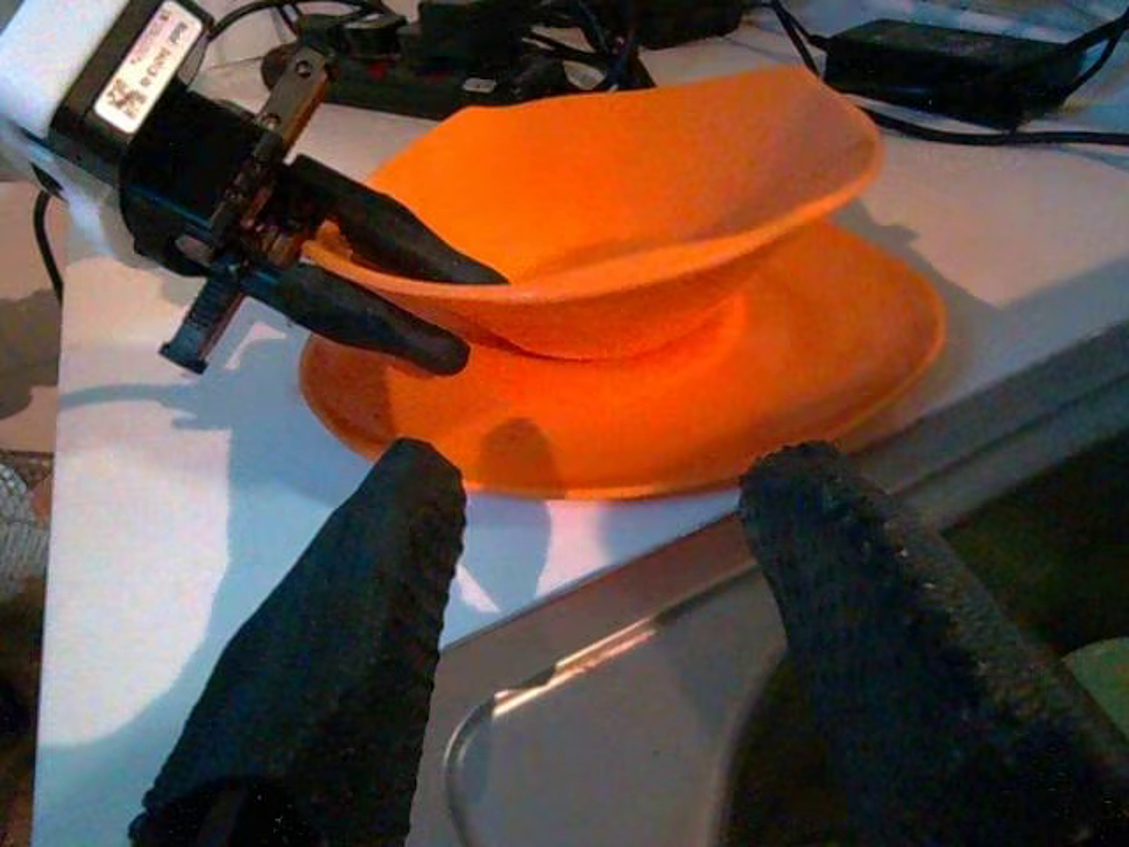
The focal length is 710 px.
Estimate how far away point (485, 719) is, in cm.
17.2
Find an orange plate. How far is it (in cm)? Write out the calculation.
Location: (829, 330)
Edges: (355, 447), (942, 315)
Apparent size = √((942 - 355)² + (447 - 315)²) = 602 px
True size ≈ 20.2 cm
Distance = focal length × true size / apparent size = 710 × 20.2 / 602 = 23.8 cm
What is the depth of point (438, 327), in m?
0.220
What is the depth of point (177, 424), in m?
0.270
